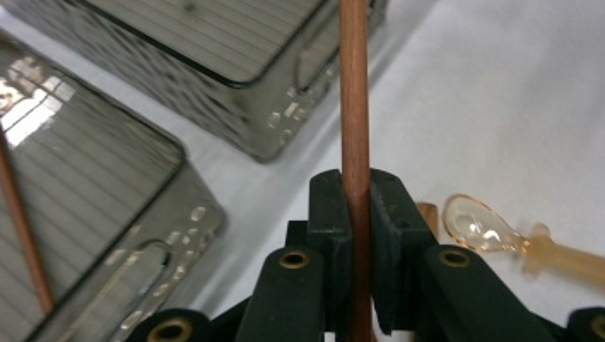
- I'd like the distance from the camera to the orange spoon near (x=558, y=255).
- ~18.3cm
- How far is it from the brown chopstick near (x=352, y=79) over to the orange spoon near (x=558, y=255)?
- ~16.2cm
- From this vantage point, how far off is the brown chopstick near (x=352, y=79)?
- ~9.5cm
